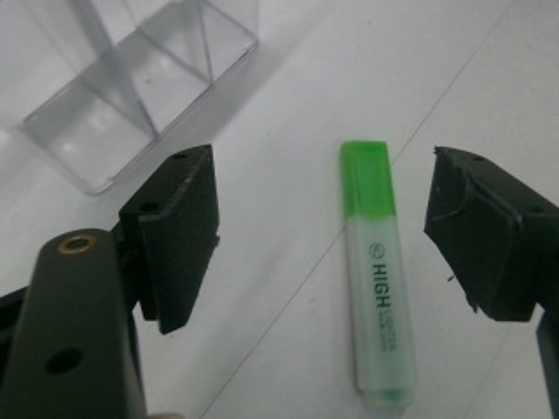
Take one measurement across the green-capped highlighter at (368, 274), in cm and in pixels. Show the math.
Real span ≈ 2.4 cm
Opposite edges: (350, 276), (402, 271)
Apparent span = √((402 - 350)² + (276 - 271)²) = 52 px
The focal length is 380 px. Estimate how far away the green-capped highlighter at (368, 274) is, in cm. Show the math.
Depth = focal length × real span / apparent span = 380 × 2.4 / 52 = 17.5 cm
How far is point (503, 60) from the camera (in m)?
0.233
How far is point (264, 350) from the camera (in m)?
0.169
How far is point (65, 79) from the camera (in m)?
0.195
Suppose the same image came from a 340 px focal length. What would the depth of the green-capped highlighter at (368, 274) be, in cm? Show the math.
Depth = focal length × real span / apparent span = 340 × 2.4 / 52 = 15.7 cm
